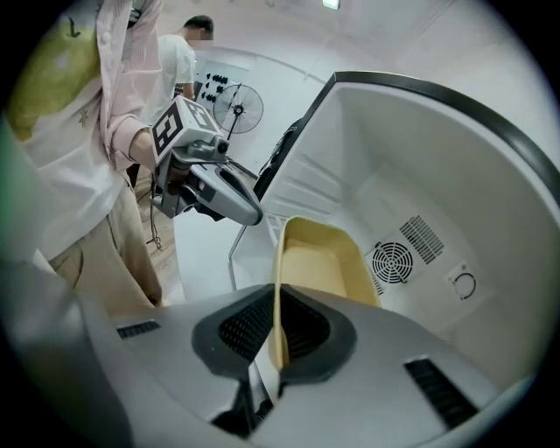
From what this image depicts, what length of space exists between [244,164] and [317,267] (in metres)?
2.547

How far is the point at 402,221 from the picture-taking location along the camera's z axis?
204 millimetres

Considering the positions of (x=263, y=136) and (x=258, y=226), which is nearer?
(x=258, y=226)

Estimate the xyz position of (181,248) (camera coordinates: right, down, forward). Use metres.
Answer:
(-0.276, 0.077, 0.314)

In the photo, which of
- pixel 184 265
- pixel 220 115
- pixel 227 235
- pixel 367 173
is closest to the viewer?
pixel 367 173

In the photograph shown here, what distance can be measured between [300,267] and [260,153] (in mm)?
2398

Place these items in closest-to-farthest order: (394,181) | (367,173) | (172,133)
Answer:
(172,133), (394,181), (367,173)

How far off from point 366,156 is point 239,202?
248 mm

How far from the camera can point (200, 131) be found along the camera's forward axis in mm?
127

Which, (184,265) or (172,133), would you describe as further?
(184,265)

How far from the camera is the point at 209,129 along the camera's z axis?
146mm

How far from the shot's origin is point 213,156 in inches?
6.43

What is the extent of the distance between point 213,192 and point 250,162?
7.965 ft

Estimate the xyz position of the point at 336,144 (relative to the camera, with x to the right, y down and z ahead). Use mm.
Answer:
(88, -122, 182)

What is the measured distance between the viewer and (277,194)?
0.225 metres

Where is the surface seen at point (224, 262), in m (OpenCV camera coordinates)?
(-0.161, 0.119, 0.352)

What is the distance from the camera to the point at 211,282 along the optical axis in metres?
0.301

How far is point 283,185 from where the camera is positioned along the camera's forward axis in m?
0.214

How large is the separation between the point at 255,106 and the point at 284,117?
0.484 meters

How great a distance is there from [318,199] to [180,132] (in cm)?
25.1

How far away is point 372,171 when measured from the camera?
250 millimetres

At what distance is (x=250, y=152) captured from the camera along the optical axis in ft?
7.153
